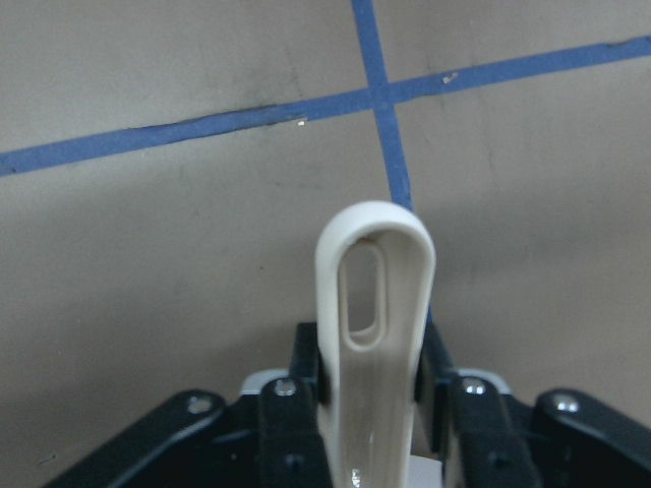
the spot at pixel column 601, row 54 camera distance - 24.0cm.
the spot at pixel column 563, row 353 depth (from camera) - 24.9cm.
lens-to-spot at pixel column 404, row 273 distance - 13.5cm.
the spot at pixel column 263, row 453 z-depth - 8.6cm.
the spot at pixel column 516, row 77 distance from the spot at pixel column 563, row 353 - 14.5cm.
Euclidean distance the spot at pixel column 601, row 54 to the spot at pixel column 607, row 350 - 15.5cm.
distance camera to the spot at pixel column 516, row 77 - 23.5cm.
